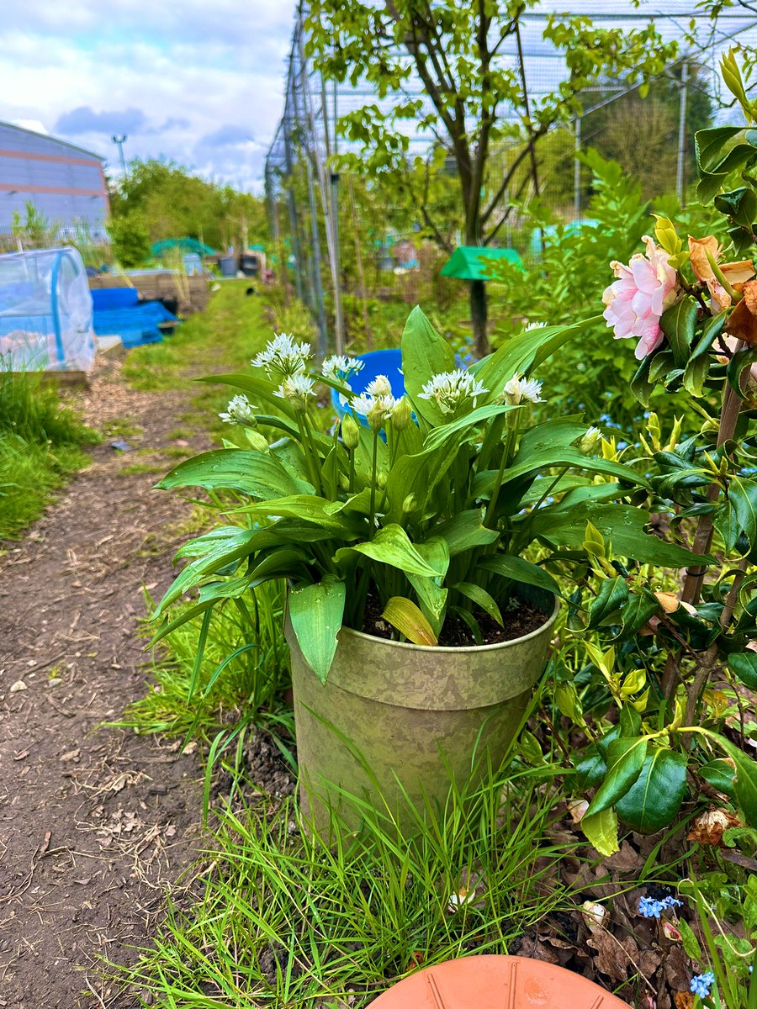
What's the distance to the galvanized metal planter from the camera position? Reply in plain English.
Answer: It's 967 mm away.
What's the distance to the wild garlic plant at (404, 493) from the camera position? Reply in plain English.
Answer: It's 993 mm away.
What's the distance to the blue plastic tub at (372, 372) from the camera position? Reply in plain English.
Answer: It's 1865 mm away.
What's the distance to point (486, 768) from the camera position? Reply in plain English.
Answer: It's 1015 mm away.
What's the distance to point (681, 270) from the camera position? Reply in plain English.
Answer: It's 854 mm away.
What's the distance to point (109, 772) from the camera position? Reply in plain English.
Answer: It's 1315 mm away.
How far away from the viewer does point (2, 749) sit? Reply in plain English.
Answer: Roughly 1370 mm from the viewpoint.
